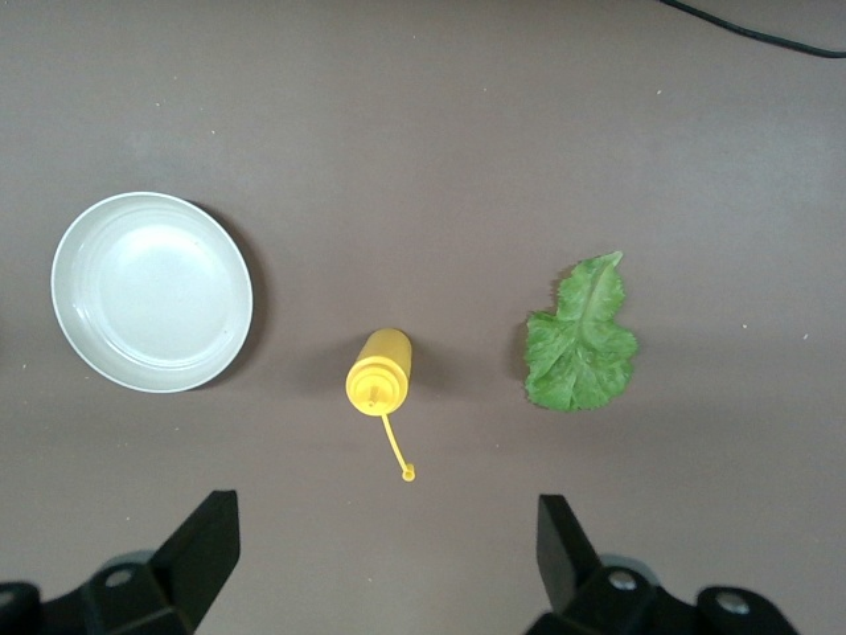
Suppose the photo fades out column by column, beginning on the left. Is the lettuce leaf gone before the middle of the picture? no
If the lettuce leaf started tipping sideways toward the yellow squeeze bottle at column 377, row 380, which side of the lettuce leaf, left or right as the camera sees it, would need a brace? left
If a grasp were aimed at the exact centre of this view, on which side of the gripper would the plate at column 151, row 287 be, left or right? left
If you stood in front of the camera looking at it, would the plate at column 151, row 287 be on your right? yes
